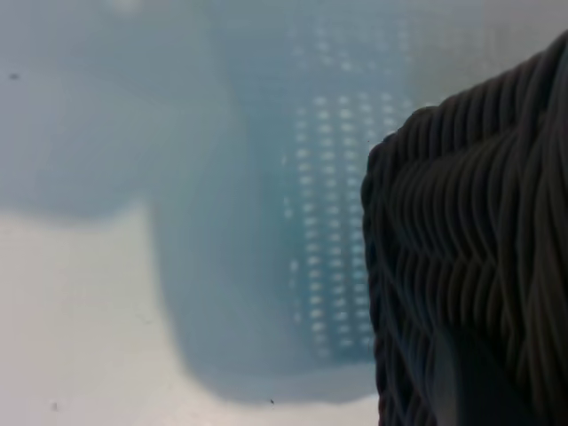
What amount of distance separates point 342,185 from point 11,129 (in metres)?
0.15

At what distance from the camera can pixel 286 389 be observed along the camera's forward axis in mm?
225

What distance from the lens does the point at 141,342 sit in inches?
7.92

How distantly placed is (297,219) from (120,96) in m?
0.10

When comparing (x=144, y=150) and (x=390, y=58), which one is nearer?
(x=144, y=150)

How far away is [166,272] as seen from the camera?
205 millimetres

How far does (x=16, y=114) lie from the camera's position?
0.609 feet

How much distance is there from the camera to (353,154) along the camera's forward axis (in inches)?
9.44

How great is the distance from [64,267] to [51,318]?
2.1 centimetres

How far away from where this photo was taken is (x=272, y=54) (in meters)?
0.23

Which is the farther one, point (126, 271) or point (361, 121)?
point (361, 121)

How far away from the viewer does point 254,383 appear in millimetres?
219

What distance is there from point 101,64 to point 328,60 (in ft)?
0.35

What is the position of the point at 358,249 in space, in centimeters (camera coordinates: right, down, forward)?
(3.6, 2.5, 24.0)

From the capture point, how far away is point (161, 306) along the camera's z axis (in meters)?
0.20

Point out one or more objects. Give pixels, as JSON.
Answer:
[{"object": "woven wall", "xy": [480, 223]}]

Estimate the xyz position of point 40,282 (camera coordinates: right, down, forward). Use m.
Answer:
(-0.101, 0.033, 0.188)
